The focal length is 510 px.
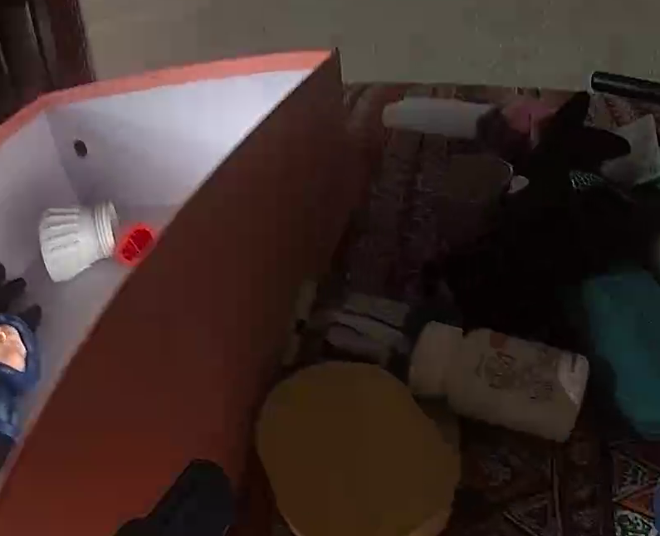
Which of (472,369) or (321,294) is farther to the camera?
(321,294)

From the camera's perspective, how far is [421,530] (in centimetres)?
18.2

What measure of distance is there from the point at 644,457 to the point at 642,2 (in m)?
0.593

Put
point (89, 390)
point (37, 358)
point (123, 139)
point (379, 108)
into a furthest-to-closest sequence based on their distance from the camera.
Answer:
point (379, 108)
point (123, 139)
point (37, 358)
point (89, 390)

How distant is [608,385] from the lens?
0.219 m

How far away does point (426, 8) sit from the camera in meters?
0.617

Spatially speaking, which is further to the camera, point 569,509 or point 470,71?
point 470,71

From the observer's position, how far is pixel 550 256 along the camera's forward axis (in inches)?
10.38

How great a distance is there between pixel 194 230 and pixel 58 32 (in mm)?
837

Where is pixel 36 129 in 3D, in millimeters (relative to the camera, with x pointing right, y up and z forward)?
(-271, 128, 398)

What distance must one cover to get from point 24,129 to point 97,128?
0.074m

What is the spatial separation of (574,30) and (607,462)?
22.71 inches

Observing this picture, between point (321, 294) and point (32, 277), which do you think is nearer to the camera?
point (321, 294)

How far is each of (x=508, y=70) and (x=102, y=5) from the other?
0.664 meters

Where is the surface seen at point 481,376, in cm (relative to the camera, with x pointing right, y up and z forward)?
(6.7, -4.8, 21.9)

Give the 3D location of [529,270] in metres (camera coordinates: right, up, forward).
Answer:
(0.108, 0.000, 0.265)

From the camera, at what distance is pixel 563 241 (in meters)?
0.265

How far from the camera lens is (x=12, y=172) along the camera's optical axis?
0.385m

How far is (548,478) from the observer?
0.705 ft

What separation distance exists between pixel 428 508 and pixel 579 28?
0.630 m

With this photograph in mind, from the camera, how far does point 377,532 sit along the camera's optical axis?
181 millimetres

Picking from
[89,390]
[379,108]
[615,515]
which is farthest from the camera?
[379,108]

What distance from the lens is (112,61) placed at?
2.600 feet
